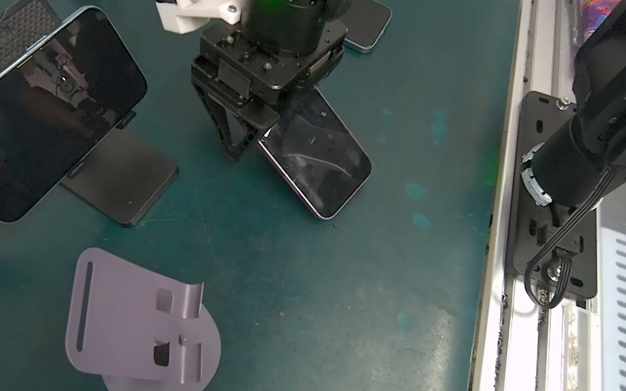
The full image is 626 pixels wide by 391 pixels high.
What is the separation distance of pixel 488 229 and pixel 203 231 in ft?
0.815

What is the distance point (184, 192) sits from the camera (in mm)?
325

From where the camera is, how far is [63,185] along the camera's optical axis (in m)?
0.310

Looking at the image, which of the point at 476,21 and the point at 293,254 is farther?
the point at 476,21

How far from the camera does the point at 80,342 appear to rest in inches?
6.37

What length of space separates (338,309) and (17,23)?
0.933 ft

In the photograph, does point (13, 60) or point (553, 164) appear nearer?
point (13, 60)

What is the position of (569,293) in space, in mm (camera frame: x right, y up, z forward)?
(205, -75, 313)

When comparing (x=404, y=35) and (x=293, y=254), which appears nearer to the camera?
(x=293, y=254)

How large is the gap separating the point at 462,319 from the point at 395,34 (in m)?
0.299

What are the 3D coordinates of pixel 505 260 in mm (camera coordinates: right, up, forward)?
(162, -53, 328)

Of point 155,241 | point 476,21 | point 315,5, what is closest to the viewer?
point 315,5

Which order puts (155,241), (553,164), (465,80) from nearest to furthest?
(155,241) → (553,164) → (465,80)

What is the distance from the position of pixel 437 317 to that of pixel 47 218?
327 mm

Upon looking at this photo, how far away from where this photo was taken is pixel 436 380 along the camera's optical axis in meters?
0.277

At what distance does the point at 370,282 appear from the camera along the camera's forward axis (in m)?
0.306

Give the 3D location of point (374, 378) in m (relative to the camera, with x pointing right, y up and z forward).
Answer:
(0.045, -0.126, 0.272)

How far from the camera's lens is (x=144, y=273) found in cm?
21.2

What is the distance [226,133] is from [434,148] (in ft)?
0.652

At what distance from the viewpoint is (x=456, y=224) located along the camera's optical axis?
340 millimetres

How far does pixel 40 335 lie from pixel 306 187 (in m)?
0.227

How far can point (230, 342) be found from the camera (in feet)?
0.889

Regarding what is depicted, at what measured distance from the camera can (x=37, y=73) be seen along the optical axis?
241mm
